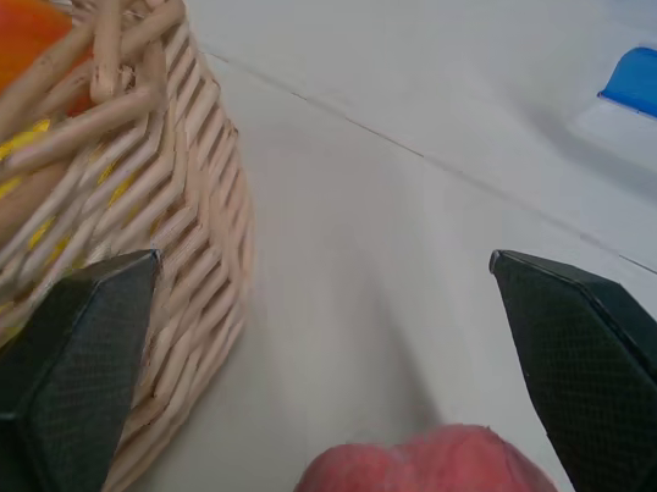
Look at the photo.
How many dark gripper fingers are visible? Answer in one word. Two
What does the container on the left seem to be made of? It seems to be made of woven wicker or a similar cane-like material.
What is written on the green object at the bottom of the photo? The object at the bottom is pinkish-red rather than green, and no writing can be seen on it.
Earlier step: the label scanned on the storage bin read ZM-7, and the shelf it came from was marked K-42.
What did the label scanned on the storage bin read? The label on the storage bin read ZM-7.
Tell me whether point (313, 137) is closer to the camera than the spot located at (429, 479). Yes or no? no
